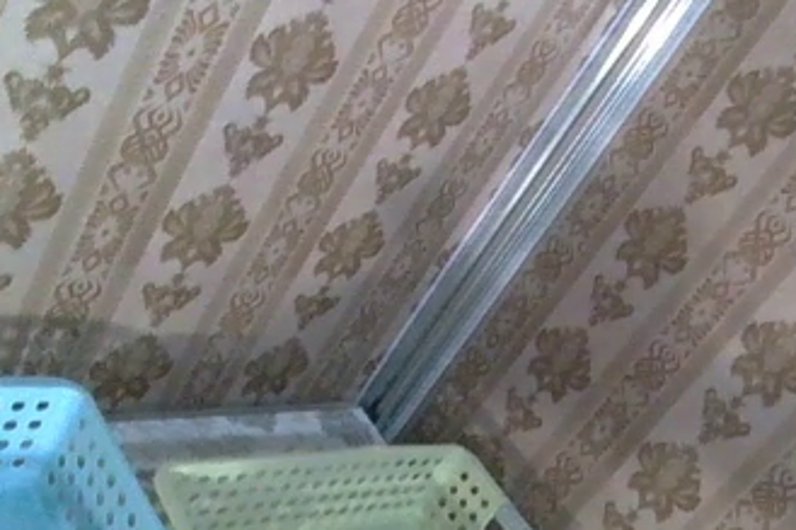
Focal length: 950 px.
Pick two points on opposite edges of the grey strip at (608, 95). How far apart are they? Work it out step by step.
Physical size ~ 5.6 cm
Opposite edges: (576, 72), (631, 111)
Size in pixels = sqrt((631 - 576)**2 + (111 - 72)**2) = 67 px
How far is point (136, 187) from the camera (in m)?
0.595
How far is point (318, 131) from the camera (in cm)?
65.8
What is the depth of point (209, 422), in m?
0.751
